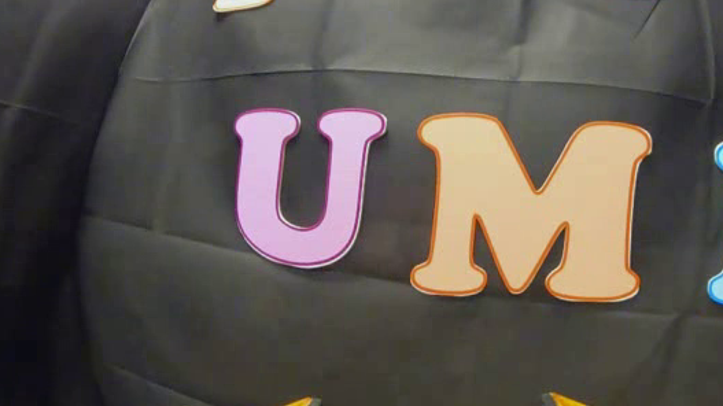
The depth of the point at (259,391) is 0.72 m.
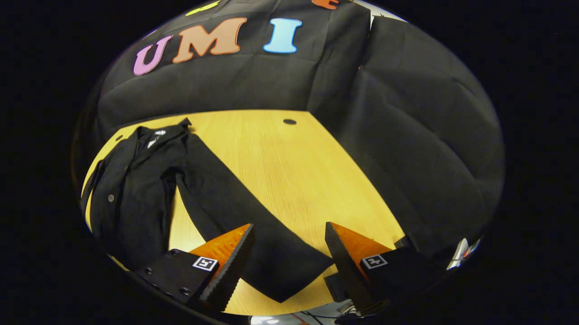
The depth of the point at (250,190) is 0.27 m.
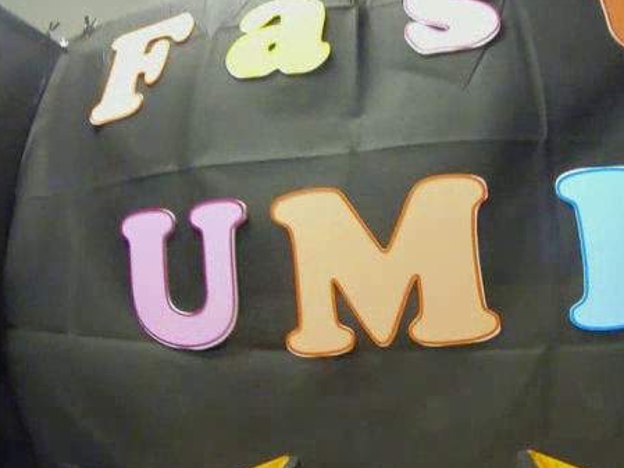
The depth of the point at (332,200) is 0.75 m.
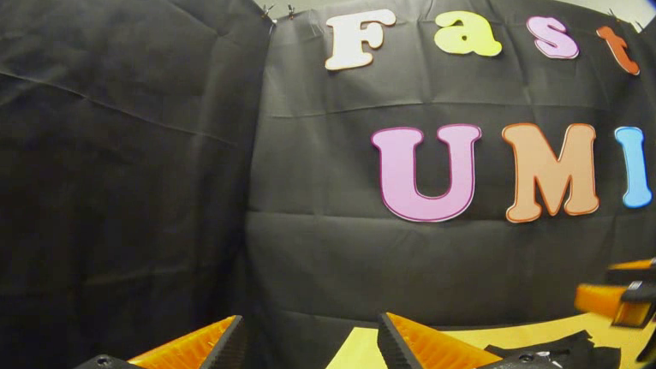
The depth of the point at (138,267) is 0.44 m.
